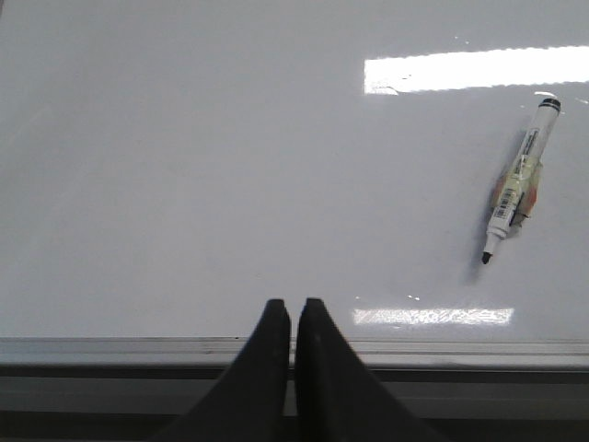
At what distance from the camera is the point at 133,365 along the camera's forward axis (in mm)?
321

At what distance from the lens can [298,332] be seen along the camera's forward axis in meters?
0.100

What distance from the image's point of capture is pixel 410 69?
0.388 m

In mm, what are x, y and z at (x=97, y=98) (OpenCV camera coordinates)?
(-171, -89, 395)

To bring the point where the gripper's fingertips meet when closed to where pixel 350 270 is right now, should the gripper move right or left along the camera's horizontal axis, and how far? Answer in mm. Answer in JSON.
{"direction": "right", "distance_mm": 41}

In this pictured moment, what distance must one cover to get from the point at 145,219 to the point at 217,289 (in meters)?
0.081

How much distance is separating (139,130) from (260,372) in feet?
1.120

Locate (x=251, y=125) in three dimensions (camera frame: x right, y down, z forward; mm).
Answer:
(-36, -64, 379)

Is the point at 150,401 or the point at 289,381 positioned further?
the point at 150,401

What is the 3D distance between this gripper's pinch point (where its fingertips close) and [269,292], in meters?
0.222

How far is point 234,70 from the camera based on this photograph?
39.7 cm

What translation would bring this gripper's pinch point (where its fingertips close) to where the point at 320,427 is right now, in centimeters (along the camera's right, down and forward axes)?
(0.4, 0.0, -4.9)

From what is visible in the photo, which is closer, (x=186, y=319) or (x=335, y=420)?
(x=335, y=420)

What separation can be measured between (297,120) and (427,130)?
0.106 metres

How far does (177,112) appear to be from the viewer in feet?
1.267

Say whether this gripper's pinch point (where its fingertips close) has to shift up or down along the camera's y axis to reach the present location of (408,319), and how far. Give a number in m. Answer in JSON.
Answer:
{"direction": "down", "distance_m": 0.051}

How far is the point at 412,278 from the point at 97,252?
0.240m

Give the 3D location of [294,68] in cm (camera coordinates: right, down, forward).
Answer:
(0.0, -11.6, 39.4)

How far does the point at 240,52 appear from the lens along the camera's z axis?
40.2cm

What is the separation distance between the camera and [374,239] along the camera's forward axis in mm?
344

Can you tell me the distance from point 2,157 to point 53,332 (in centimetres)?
15.6

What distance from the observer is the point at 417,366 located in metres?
0.314

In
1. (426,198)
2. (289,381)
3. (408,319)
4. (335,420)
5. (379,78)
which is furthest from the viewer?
(379,78)

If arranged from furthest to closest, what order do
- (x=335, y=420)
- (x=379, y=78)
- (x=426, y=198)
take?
(x=379, y=78), (x=426, y=198), (x=335, y=420)

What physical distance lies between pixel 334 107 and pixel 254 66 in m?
0.080

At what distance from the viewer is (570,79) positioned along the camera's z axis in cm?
37.7
